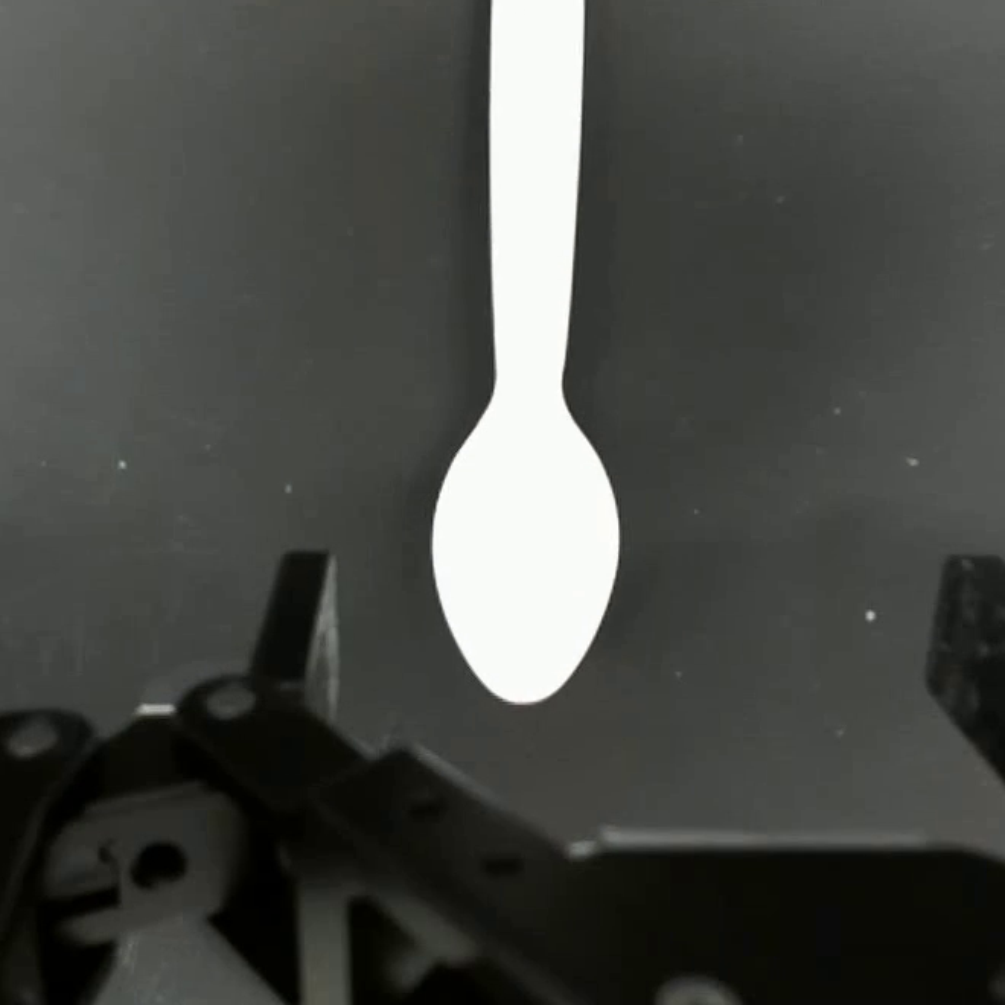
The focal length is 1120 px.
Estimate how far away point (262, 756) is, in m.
0.105
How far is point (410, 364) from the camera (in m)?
0.188
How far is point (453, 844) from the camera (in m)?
0.087
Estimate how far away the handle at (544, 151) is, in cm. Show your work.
Real size ~ 1.4 cm
Edge pixels: (489, 150), (579, 152)
Size in pixels = sqrt((579 - 489)**2 + (152 - 150)**2) = 90 px
Distance = focal length * real size / size in pixels = 1120 * 1.4 / 90 = 17.4 cm
